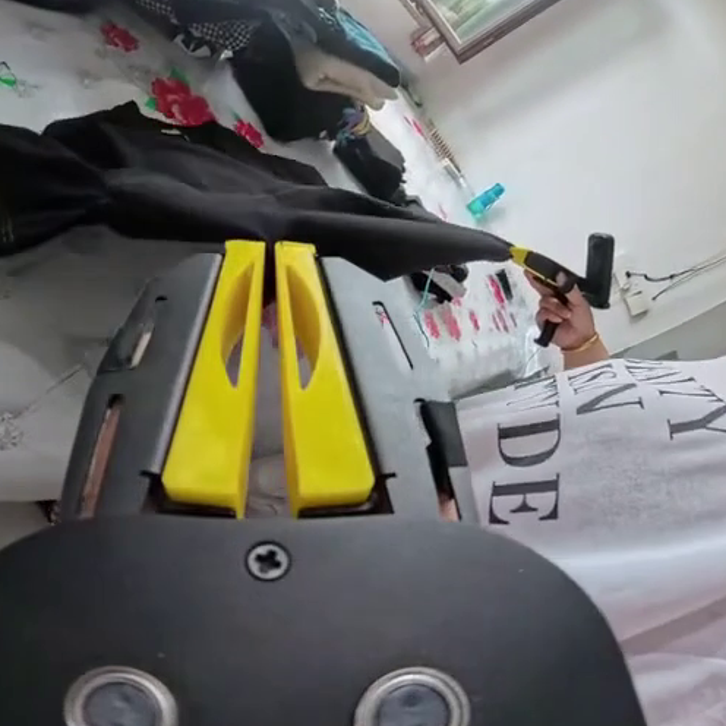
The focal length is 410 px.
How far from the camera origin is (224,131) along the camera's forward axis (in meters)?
0.632

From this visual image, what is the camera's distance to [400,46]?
6.710ft

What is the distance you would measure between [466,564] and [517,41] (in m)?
2.857

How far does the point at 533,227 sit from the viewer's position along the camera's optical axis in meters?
2.249

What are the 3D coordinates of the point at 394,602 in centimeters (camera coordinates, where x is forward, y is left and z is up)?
(5.5, -0.6, -3.4)

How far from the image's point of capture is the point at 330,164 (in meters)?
0.981

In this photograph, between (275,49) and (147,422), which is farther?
(275,49)

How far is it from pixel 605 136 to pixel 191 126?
227.8 centimetres

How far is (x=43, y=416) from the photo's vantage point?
313 mm

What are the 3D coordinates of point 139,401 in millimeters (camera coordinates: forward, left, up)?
(71, 41, -9)

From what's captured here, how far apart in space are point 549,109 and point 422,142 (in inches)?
32.79

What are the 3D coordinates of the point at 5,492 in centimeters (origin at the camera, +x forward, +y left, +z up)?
(28.8, 31.4, -14.8)

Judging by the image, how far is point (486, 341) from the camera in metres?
1.605

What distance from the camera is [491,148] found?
2.255 meters

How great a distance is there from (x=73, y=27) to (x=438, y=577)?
79.6 centimetres

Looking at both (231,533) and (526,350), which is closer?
(231,533)

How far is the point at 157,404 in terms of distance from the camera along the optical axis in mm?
71

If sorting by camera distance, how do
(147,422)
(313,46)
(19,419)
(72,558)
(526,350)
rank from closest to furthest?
(72,558)
(147,422)
(19,419)
(313,46)
(526,350)

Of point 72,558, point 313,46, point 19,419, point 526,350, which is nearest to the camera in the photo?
point 72,558

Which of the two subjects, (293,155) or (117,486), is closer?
(117,486)

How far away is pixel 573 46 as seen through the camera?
1800mm

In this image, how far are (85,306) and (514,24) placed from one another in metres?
2.509

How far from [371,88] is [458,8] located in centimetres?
193.7
